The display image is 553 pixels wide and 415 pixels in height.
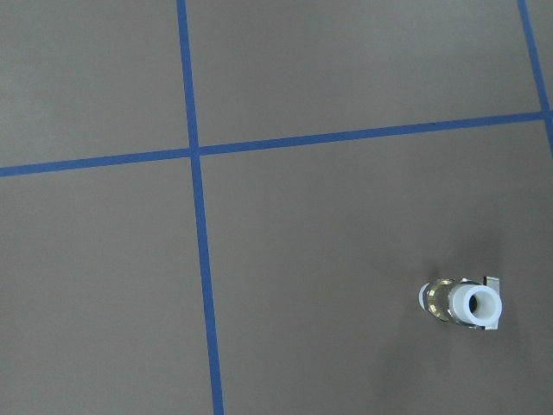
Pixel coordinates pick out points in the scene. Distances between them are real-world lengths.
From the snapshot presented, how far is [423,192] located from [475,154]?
76 mm

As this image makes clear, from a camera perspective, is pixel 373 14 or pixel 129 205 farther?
pixel 373 14

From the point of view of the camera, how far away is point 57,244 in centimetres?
42.2

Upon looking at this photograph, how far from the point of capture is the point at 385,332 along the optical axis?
16.56 inches

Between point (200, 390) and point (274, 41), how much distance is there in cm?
38.8

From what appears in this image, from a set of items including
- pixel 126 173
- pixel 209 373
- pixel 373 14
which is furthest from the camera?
pixel 373 14

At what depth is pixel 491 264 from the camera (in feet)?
1.425

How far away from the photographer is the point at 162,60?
0.454 meters

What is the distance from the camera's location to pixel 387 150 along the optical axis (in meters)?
0.449

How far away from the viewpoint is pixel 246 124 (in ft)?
1.468

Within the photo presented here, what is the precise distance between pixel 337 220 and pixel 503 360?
227mm

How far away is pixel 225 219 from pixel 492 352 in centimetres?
31.4

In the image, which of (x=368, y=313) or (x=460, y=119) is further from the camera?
(x=460, y=119)

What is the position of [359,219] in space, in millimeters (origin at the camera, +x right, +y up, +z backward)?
(90, -11, -437)

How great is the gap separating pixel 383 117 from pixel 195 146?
0.213 meters

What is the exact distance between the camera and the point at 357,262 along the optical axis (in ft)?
1.411

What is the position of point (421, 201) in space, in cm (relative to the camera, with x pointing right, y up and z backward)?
(15.9, 0.8, -44.2)

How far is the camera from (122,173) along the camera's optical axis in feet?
1.427

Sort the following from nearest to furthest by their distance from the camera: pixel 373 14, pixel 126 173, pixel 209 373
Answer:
pixel 209 373, pixel 126 173, pixel 373 14

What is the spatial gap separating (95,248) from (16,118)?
171mm

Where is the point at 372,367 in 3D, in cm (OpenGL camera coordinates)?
(10.0, -16.4, -41.5)

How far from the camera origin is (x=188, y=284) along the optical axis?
1.380 ft
